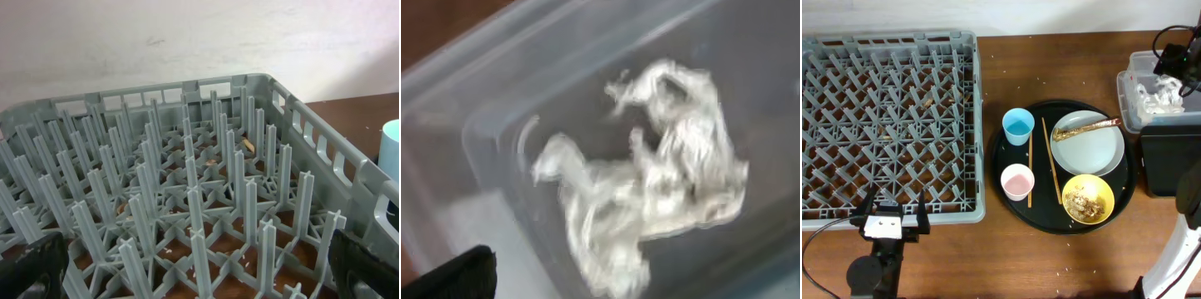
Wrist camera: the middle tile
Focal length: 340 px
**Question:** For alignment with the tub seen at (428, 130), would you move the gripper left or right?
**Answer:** left

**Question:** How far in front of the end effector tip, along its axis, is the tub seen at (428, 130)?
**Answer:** about 14.1 centimetres

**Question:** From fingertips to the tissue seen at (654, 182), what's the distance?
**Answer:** about 12.1 centimetres

